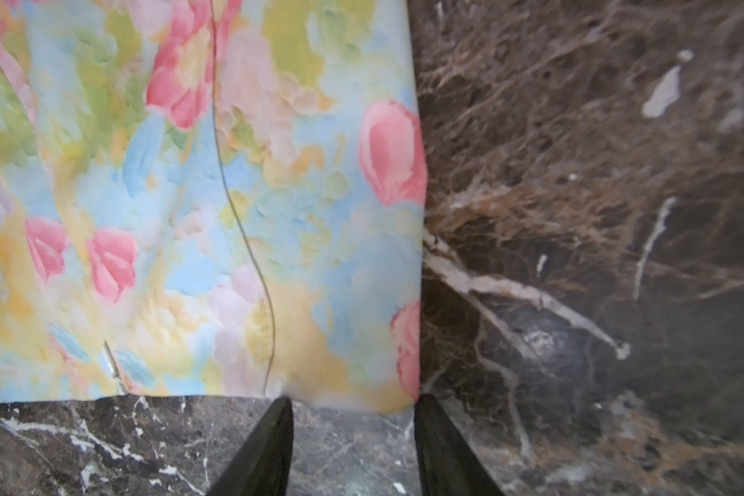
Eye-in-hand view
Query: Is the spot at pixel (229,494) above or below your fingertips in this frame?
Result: Below
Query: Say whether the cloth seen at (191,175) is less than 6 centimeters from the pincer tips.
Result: No
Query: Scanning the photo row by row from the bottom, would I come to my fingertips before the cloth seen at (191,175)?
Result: Yes
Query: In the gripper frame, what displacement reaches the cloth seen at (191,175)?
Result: 5.9 centimeters to the left, 6.5 centimeters up and 3.9 centimeters forward
